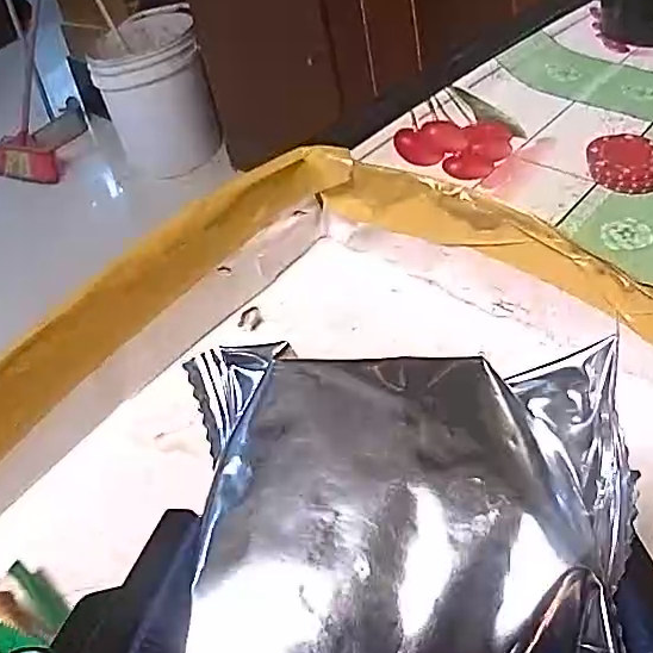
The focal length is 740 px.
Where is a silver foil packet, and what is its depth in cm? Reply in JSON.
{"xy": [414, 536], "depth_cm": 10.2}
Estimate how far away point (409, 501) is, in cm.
10.5
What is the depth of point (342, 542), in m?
0.102
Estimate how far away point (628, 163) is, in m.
0.316
